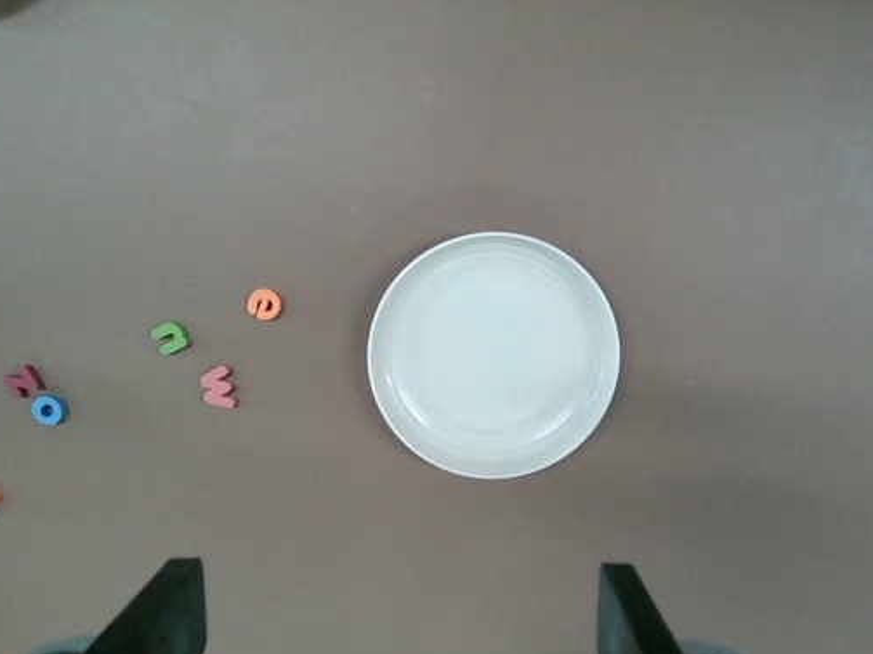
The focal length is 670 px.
Q: Along the gripper's forward direction, how far do the fingertips have left to the plate at (x=492, y=347)? A rough figure will do.
A: 386 mm more.
Q: How far must I translate sideways so my jaws align with the plate at (x=492, y=347)? A rough figure will do.
A: Maybe 47 mm to the right.
